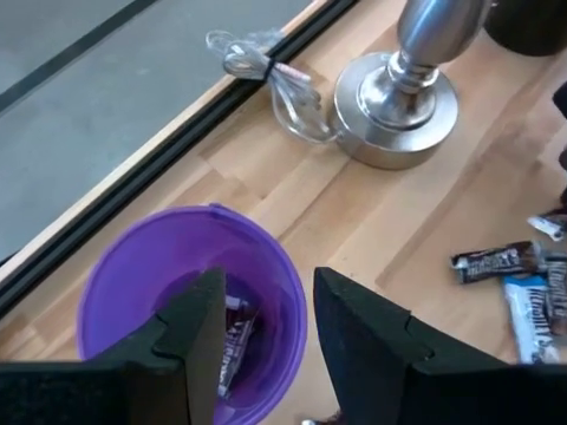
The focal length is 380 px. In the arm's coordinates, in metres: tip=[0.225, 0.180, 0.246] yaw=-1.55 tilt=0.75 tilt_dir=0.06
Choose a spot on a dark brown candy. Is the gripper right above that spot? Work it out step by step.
Dark brown candy: pixel (514, 259)
Where the gripper would land: (259, 348)
Error right in the image ≈ 0.235 m
Error up in the image ≈ 0.075 m
Image right, in the arm's axes = (cos(yaw), sin(yaw)) = (cos(-1.55), sin(-1.55)) = (0.021, -1.000)
Image up, in the arm's axes = (-sin(yaw), cos(yaw)) = (1.000, 0.021)
Move = error right × image right + error up × image up = 0.235 × (0.021, -1.000) + 0.075 × (1.000, 0.021) = (0.080, -0.233) m
Target = tip + move = (0.225, 0.180) + (0.080, -0.233) = (0.305, -0.053) m
Distance to move = √(0.080² + (-0.233)²) = 0.246 m
Lined up (within 0.02 m)? 0.246 ≥ 0.02, so no
